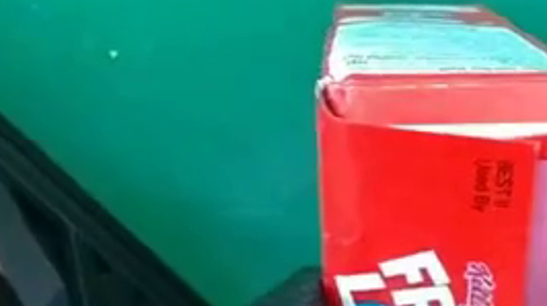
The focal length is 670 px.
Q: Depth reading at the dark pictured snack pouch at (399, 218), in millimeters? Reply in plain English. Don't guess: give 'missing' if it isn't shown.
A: missing
